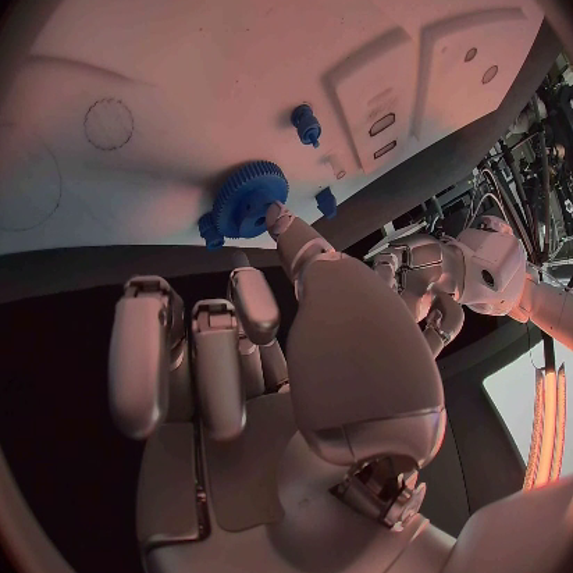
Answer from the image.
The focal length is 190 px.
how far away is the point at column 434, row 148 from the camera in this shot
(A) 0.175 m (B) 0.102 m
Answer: A
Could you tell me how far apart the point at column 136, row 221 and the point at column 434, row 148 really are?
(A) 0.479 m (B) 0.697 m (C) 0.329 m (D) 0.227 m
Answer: C
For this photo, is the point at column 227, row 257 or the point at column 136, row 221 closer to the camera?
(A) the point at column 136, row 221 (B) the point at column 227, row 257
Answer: A
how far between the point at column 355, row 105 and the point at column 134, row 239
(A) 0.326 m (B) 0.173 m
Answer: B
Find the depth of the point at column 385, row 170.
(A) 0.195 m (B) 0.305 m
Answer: A
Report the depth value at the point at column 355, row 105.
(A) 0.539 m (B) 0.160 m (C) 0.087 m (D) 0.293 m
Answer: C
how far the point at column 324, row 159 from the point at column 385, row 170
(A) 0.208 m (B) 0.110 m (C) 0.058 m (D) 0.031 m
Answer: B
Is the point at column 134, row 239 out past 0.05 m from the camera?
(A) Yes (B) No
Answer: A
